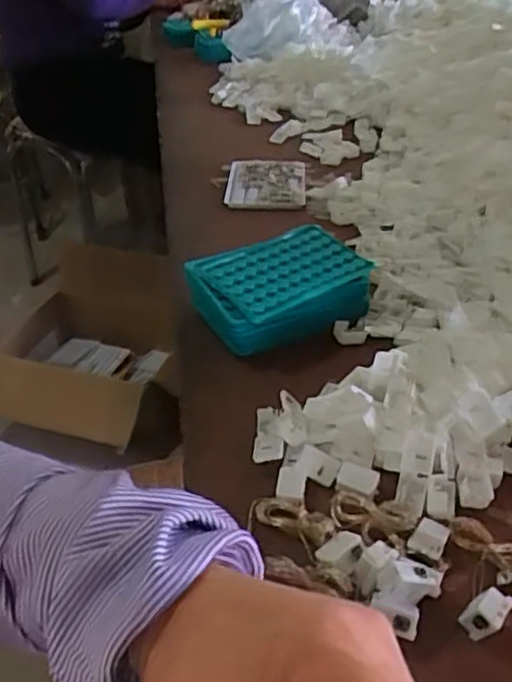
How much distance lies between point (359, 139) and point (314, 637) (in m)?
0.886

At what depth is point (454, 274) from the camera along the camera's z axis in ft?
2.113

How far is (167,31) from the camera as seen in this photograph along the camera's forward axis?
1.613 meters

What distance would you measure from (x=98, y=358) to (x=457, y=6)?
1.190m

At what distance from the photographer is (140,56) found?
1.799 metres

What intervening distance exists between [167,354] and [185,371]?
0.063 meters

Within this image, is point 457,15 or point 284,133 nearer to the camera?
point 284,133

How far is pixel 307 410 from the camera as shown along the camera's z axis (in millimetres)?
479

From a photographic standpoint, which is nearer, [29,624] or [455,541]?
[29,624]

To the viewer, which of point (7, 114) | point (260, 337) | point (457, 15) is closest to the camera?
point (260, 337)

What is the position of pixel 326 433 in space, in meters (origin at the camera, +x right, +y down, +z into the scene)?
(0.049, 0.064, 0.466)

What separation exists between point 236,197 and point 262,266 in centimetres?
30.5

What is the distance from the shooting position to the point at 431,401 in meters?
0.466

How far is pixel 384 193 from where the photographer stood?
80.0 cm

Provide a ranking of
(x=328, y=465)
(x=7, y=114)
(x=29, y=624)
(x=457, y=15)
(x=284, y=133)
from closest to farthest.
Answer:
(x=29, y=624)
(x=328, y=465)
(x=284, y=133)
(x=457, y=15)
(x=7, y=114)

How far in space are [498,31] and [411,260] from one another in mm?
802

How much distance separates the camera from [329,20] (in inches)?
60.10

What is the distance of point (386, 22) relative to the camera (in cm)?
163.0

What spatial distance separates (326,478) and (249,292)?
0.183m

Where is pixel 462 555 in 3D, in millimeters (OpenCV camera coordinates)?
(123, 128, 397)

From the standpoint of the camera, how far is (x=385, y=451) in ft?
1.439

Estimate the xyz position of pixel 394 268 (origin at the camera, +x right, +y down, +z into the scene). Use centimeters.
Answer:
(13.5, -7.1, 66.2)

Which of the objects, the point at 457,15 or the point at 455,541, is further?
the point at 457,15
